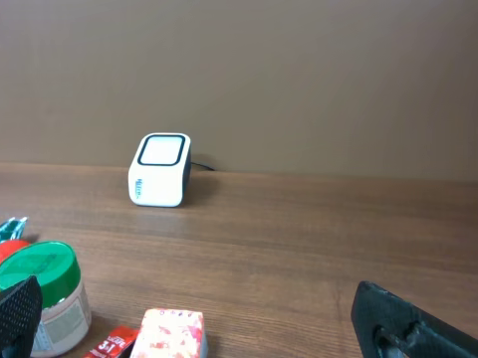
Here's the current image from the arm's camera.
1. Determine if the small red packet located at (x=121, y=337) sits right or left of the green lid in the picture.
Right
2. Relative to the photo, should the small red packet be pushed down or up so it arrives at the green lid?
Up
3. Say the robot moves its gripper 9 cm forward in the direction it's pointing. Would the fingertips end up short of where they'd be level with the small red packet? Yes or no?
Yes
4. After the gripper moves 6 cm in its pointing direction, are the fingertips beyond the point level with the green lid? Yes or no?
No
